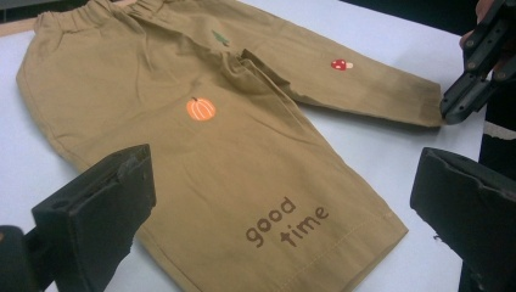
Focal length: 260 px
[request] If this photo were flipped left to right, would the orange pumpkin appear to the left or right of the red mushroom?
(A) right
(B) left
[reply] (A) right
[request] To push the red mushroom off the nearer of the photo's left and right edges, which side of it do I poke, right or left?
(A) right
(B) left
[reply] (B) left
